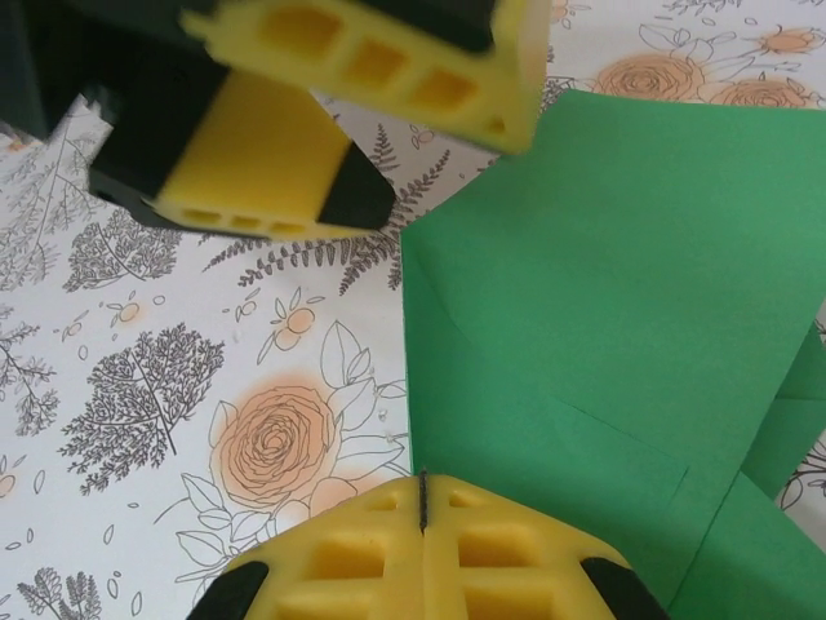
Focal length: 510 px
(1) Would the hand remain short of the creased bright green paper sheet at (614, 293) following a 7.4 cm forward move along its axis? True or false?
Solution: False
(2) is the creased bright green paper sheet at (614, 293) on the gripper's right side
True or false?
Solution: True
